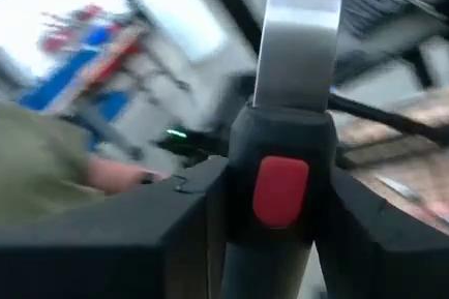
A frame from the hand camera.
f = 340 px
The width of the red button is 1.2 centimetres.
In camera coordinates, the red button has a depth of 8.2 centimetres.
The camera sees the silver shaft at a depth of 9.1 centimetres.
